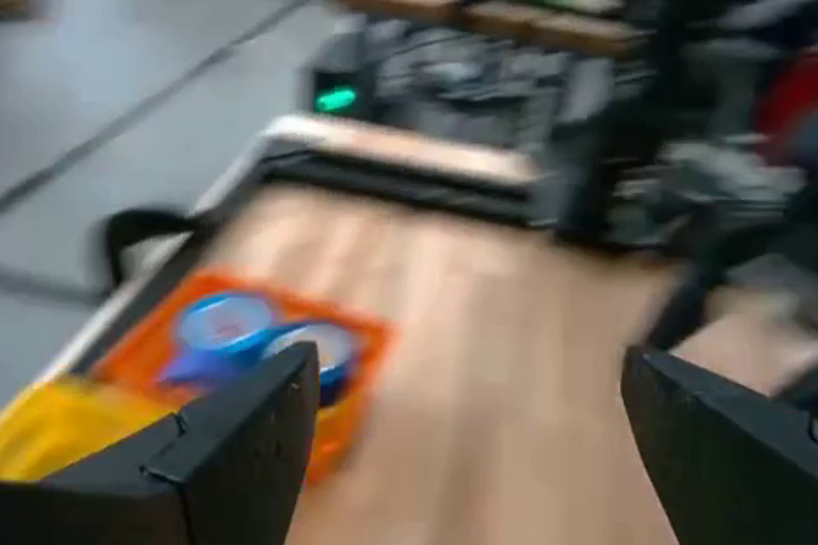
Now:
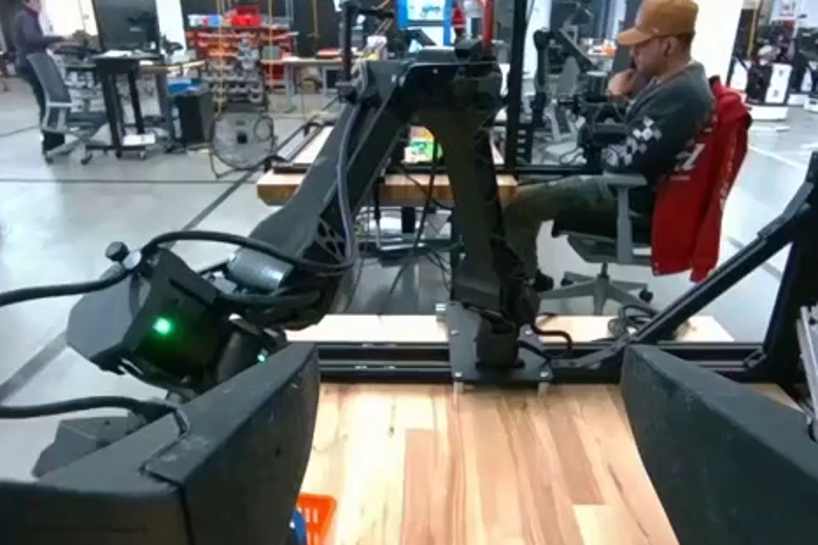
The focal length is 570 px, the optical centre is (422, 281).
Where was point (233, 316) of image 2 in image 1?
moved
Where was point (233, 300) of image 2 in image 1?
moved
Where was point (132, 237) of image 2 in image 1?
[186, 37]
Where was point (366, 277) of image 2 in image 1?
[426, 121]
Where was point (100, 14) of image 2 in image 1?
out of view
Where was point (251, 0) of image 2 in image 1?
out of view
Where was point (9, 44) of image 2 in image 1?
out of view
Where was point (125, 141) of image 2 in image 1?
out of view
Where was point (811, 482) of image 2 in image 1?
on the gripper
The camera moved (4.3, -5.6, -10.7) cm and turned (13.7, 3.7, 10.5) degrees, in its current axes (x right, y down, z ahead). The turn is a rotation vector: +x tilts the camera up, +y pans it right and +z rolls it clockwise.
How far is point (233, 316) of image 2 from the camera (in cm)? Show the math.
Same point in image 1: it moved, so can't triangulate
Depth by eye ~ 38.6 cm
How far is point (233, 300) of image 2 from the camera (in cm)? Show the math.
Same point in image 1: it moved, so can't triangulate
Depth by eye ~ 38.2 cm
